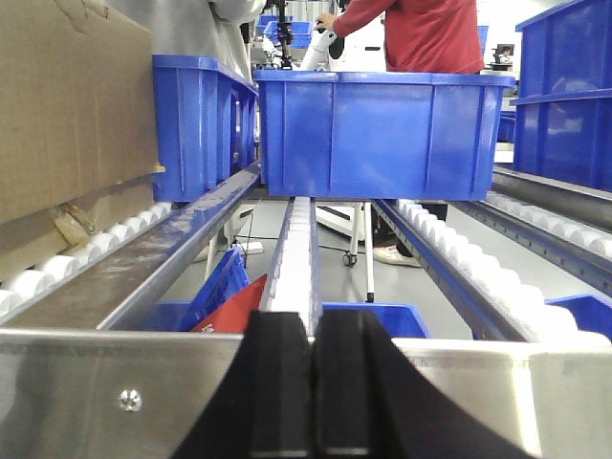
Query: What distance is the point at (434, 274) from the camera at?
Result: 17.3 inches.
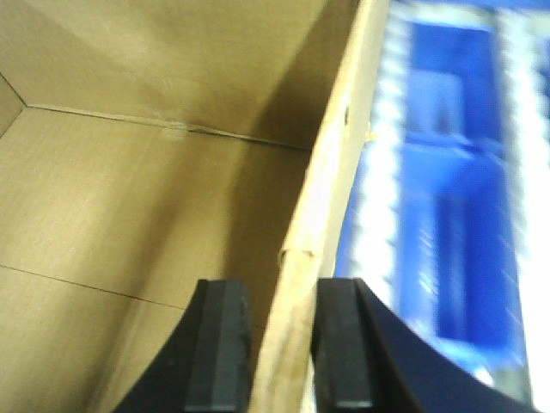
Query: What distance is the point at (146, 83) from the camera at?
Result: 14.0 inches.
